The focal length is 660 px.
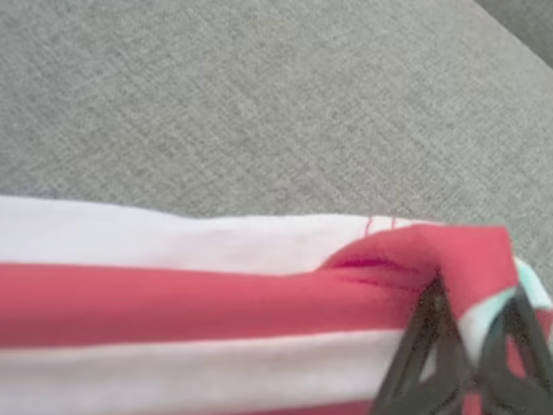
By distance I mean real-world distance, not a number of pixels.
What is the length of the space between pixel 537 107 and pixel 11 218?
139 millimetres

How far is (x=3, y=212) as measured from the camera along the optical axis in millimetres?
140

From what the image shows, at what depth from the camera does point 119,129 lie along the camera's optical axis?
0.523 ft

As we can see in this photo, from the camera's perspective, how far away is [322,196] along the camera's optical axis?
15.6cm

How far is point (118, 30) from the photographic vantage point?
0.573 ft

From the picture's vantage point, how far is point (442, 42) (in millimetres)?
196

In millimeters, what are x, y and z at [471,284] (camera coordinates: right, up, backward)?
(26, -11, -88)

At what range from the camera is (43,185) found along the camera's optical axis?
0.492 feet

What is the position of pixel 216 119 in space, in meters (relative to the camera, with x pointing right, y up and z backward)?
(-0.013, 0.020, -0.164)

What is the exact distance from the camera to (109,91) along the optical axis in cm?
16.4

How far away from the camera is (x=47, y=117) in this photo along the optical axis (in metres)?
0.16

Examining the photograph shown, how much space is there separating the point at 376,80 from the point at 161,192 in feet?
0.21

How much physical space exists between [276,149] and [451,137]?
0.05 metres

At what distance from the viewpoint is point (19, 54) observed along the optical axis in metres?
0.17

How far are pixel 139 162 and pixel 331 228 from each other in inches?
1.76

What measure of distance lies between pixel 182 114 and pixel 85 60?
0.03 meters

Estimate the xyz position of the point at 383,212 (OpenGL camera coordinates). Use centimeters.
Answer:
(2.5, -0.1, -15.5)
